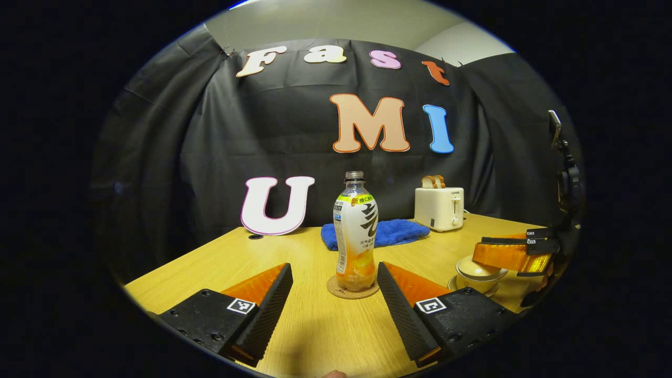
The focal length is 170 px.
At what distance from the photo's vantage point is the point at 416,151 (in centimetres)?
71.8

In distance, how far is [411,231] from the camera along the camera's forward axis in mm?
429

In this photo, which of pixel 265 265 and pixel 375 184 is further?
pixel 375 184

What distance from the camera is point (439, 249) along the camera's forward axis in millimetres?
339

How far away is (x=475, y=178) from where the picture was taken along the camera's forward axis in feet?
2.233

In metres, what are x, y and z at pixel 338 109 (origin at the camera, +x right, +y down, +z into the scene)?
(0.011, -0.416, 0.662)

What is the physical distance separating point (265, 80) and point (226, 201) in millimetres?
702

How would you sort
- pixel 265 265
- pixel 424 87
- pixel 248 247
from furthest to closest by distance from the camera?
pixel 424 87, pixel 248 247, pixel 265 265

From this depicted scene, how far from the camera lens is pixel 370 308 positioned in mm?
174

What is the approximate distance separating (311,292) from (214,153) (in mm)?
728

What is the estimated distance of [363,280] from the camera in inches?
8.21

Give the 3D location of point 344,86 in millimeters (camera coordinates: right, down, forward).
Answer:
(42, -581, 663)

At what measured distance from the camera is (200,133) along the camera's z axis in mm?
546

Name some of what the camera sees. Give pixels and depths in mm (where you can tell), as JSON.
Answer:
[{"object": "round cork coaster", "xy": [352, 295], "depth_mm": 207}, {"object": "teacup", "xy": [476, 273]}, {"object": "saucer", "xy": [453, 284], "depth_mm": 173}, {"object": "water bottle", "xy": [355, 236]}]

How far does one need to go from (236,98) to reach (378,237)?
92.4 cm

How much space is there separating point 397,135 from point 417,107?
0.849 feet

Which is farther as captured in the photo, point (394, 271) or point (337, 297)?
point (337, 297)

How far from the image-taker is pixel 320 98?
0.653 meters
